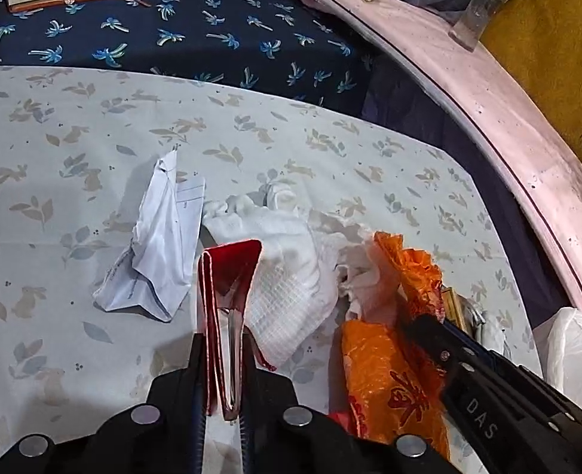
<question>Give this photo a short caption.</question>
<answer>Crumpled wrappers and tissue near a gripper</answer>
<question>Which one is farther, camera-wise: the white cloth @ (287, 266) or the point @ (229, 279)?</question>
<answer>The white cloth</answer>
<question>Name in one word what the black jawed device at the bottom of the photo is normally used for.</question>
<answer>Gripping</answer>
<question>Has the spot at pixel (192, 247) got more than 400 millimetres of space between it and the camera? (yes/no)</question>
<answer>No</answer>
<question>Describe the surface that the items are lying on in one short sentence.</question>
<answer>They are lying on a pale surface with a mottled grey and beige pattern.</answer>
